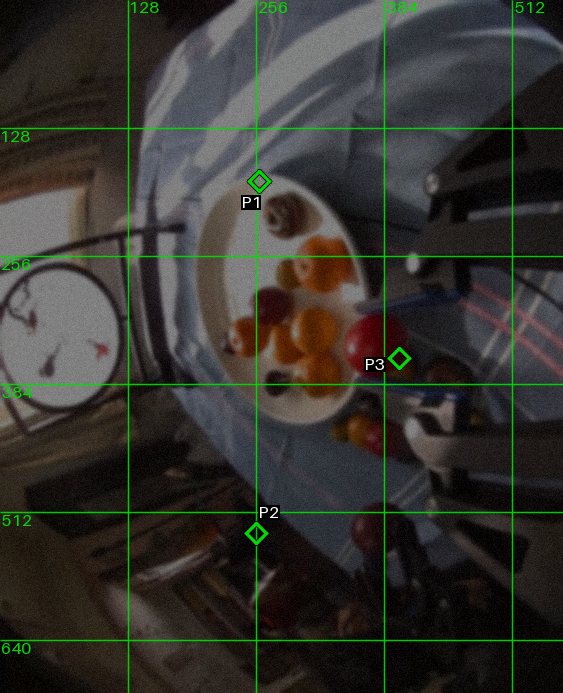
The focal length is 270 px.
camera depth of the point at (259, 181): 8.2 inches
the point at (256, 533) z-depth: 113.0 inches
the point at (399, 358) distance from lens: 4.7 inches
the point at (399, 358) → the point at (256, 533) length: 147.9 inches
